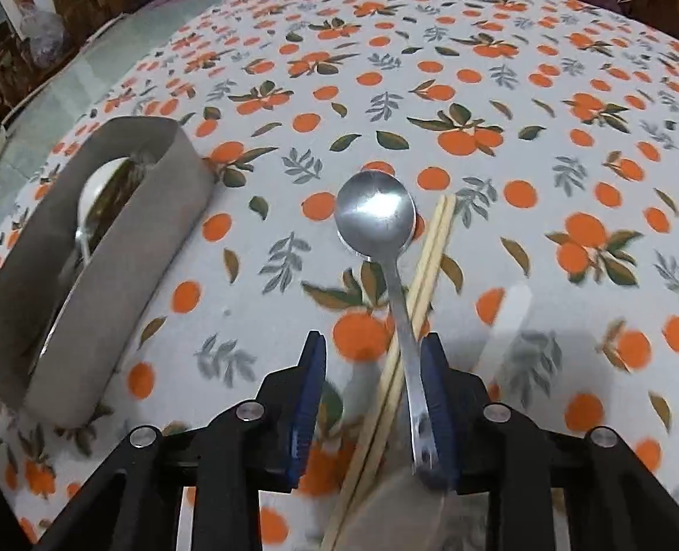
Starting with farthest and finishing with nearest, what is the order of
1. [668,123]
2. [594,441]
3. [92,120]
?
1. [92,120]
2. [668,123]
3. [594,441]

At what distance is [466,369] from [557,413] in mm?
49

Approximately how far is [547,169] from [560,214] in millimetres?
36

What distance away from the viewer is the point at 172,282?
0.680 feet

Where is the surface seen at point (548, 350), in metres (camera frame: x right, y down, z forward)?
(0.096, 0.037, 0.146)

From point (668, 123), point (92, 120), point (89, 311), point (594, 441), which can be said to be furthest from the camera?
point (92, 120)

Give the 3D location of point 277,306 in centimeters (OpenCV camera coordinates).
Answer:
(-3.2, 1.6, 18.5)

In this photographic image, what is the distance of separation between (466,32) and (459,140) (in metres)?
0.178

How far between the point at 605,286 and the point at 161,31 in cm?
73.2

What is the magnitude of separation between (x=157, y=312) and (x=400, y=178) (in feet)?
0.552

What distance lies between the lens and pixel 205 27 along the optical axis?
422mm

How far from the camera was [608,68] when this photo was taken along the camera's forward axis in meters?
0.233

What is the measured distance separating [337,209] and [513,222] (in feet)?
0.317

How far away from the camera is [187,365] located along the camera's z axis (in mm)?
180

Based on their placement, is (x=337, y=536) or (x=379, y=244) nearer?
(x=337, y=536)

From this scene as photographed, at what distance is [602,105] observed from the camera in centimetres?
21.0

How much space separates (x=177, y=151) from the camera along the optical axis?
19.0 cm

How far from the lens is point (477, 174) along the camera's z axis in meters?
0.199

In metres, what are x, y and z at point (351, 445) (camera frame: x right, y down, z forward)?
(0.004, 0.075, 0.147)

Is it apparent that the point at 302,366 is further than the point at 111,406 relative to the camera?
No

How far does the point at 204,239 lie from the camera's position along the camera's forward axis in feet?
0.711

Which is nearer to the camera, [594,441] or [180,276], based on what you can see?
[594,441]

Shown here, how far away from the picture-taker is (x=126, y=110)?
0.336 meters
